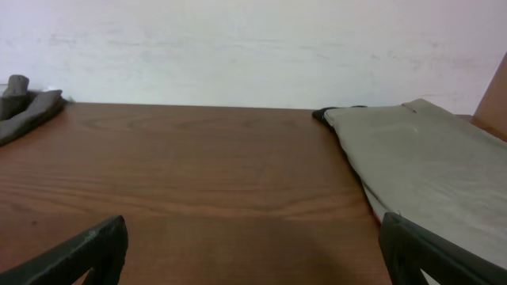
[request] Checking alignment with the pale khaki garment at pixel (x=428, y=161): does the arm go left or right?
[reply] right
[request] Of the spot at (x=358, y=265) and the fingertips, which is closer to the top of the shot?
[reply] the fingertips
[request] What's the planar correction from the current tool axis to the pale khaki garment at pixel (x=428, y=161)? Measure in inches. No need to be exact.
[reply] 11 in to the right and 5 in down
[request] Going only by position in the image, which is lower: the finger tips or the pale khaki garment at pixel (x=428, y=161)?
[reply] the finger tips
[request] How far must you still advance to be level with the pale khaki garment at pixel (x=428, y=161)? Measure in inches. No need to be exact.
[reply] ~11 in
